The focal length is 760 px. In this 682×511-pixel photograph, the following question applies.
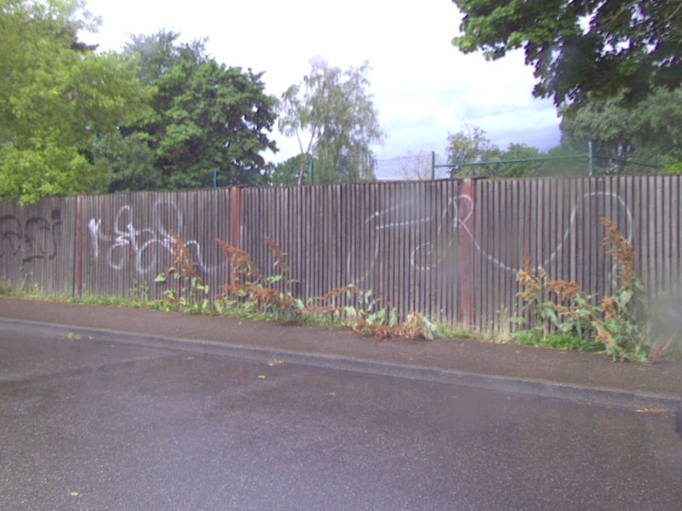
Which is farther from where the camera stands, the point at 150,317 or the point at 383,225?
the point at 150,317

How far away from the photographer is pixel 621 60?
52.4ft

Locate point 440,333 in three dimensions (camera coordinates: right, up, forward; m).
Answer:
(1.25, -0.97, 10.04)

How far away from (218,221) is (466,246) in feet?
14.1

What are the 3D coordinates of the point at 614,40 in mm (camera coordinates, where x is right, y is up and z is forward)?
(5460, 4232, 15615)

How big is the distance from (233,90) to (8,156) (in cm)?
5169

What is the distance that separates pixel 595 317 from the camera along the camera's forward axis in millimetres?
9152

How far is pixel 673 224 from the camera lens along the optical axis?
9150 mm

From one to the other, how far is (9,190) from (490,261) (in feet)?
31.6

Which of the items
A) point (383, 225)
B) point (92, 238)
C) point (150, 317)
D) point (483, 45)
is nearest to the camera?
point (383, 225)

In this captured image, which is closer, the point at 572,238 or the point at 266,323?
the point at 572,238

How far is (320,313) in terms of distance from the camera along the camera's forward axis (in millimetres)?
10511

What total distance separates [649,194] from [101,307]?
362 inches

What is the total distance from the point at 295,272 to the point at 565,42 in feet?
27.8

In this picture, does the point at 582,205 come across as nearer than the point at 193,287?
Yes

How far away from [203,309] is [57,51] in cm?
894

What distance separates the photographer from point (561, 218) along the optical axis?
31.9 ft

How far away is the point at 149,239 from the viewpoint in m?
13.4

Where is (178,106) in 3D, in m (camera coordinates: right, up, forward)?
(-13.86, 12.34, 62.70)

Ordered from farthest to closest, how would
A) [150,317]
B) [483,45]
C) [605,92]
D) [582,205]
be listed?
[605,92] > [483,45] > [150,317] > [582,205]

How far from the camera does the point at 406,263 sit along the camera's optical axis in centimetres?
1089

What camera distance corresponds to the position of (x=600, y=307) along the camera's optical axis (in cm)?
909

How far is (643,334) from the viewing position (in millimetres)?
9187
